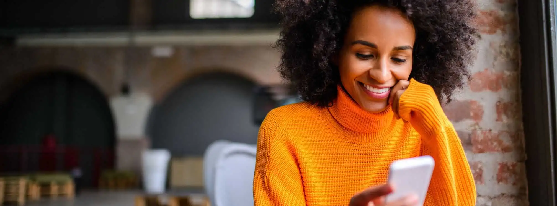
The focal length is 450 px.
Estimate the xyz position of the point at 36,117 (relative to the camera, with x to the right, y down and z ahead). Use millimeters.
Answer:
(-5757, 343, 10797)

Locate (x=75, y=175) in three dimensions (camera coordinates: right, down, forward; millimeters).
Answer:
(-3953, 1423, 8828)

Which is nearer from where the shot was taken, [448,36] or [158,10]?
[448,36]

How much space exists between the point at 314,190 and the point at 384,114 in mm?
230

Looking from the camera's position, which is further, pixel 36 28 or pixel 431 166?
pixel 36 28

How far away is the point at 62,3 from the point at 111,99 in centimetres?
251

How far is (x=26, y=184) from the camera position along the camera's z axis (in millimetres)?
7938

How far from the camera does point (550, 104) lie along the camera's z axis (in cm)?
127

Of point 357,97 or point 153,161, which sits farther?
point 153,161

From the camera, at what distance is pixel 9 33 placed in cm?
991

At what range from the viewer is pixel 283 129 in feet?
3.43

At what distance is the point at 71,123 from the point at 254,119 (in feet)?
14.5

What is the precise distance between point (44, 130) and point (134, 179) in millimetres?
2755

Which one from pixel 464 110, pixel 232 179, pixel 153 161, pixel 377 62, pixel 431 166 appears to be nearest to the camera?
pixel 431 166

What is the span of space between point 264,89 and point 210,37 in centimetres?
164

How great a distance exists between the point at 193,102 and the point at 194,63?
116 centimetres

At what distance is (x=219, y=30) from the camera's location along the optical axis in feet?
31.5

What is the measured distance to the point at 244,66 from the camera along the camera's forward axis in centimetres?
970

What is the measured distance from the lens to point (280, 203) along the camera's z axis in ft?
3.18

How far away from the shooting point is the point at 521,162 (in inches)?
54.2

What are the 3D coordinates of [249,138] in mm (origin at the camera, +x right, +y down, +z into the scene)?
(-677, 834, 10508)

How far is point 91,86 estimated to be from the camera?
10.7 metres

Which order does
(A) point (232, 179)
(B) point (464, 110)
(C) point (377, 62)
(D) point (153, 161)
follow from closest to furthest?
(C) point (377, 62)
(B) point (464, 110)
(A) point (232, 179)
(D) point (153, 161)
